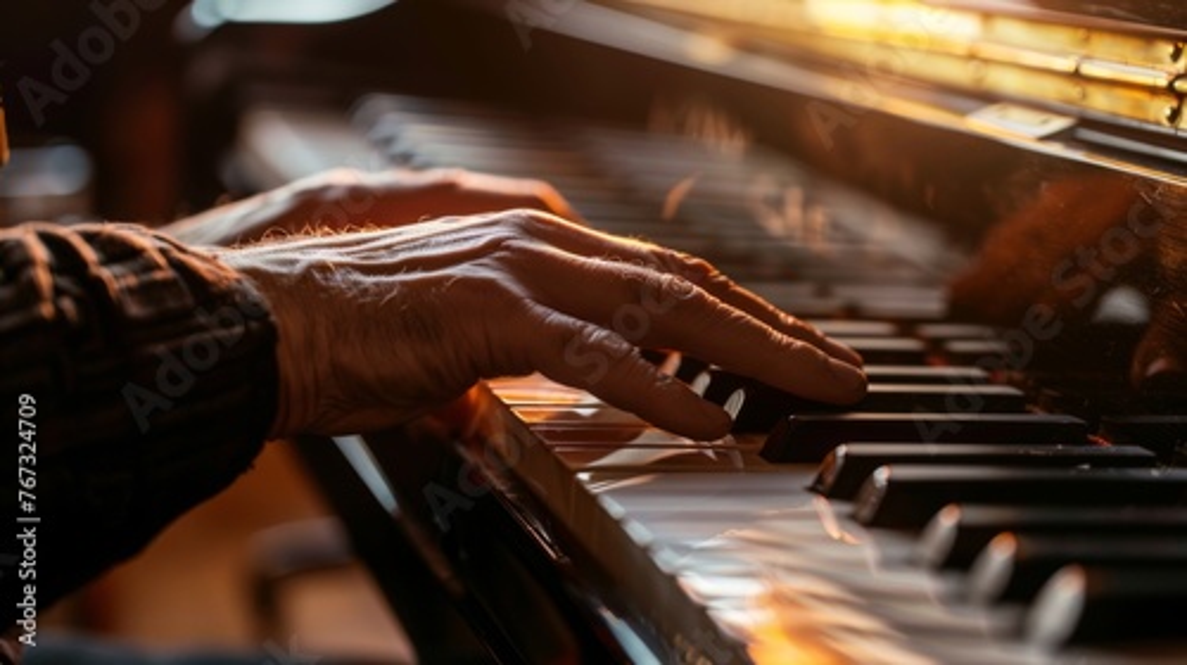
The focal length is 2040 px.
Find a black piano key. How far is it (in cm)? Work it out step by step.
Location: (872, 457)
Edge pixels: (820, 469), (1150, 452)
Apparent size = √((1150 - 820)² + (469 - 452)²) = 330 px
True size ≈ 8.5 cm
Distance = focal length · true size / apparent size = 2040 · 8.5 / 330 = 52.5 cm
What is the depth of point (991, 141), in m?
0.645
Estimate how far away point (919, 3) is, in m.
0.729
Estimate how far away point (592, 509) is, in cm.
51.6
